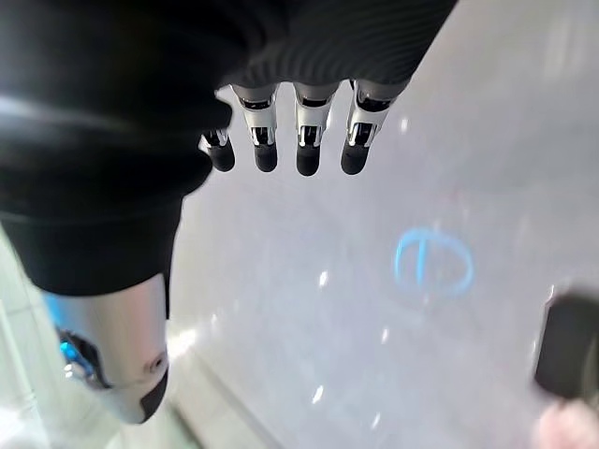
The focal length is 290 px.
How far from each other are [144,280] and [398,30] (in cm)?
7.9

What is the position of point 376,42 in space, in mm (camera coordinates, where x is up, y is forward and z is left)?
(46, 69, -21)

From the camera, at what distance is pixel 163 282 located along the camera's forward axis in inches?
2.85

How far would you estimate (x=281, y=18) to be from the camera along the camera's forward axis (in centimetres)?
6.0

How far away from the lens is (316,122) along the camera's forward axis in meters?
0.155

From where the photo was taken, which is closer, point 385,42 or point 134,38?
point 134,38

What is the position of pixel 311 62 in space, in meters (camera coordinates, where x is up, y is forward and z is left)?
(0.045, 0.075, -0.007)

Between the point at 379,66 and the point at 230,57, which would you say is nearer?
the point at 230,57

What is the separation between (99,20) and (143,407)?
9.0 cm

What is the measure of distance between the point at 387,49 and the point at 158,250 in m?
0.072

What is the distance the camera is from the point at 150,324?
0.072m

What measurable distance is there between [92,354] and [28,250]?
28 millimetres

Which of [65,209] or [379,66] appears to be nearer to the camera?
[65,209]

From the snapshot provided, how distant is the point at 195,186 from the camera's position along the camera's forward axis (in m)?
0.063

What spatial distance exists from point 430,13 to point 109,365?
108mm

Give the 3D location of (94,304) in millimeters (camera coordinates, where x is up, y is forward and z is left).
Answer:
(-14, 60, 39)

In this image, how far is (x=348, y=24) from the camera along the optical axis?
2.51 inches

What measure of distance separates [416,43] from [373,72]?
1.2 cm

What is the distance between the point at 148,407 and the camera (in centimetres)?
8.5

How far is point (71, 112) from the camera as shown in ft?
0.146

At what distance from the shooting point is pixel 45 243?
5.1 cm
